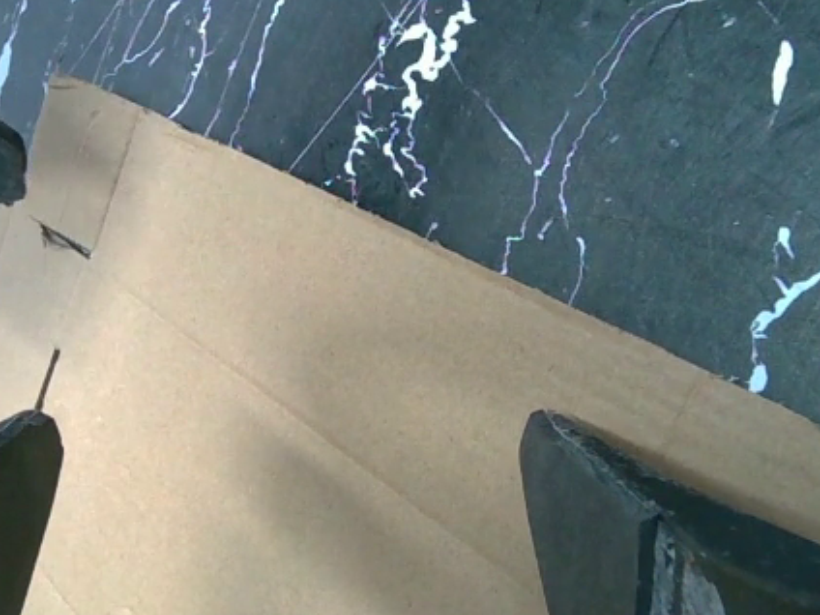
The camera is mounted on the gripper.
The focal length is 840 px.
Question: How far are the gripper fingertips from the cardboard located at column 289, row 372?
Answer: That's about 1.9 in.

